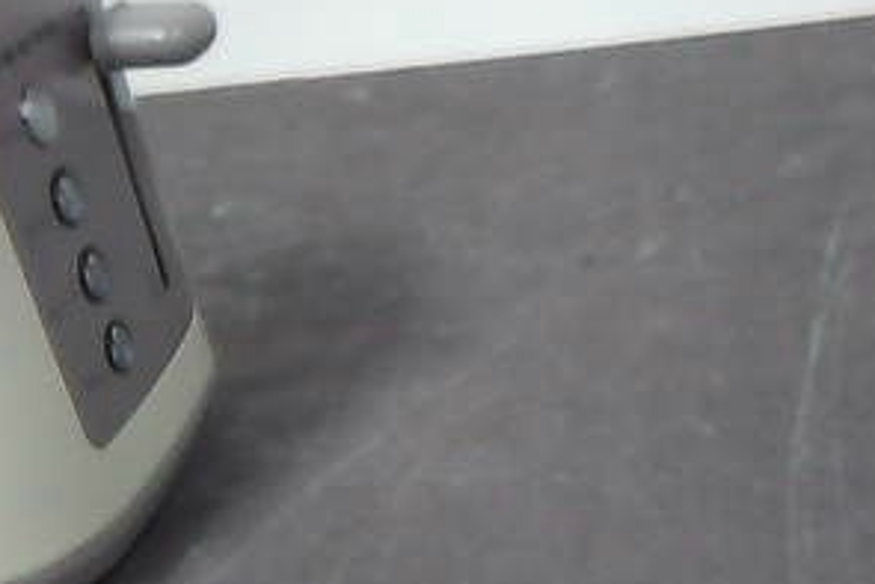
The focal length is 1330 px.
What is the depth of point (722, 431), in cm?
40.5
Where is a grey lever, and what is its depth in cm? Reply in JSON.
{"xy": [140, 34], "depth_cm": 34.2}
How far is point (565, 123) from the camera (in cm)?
65.3
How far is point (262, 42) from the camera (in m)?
0.762
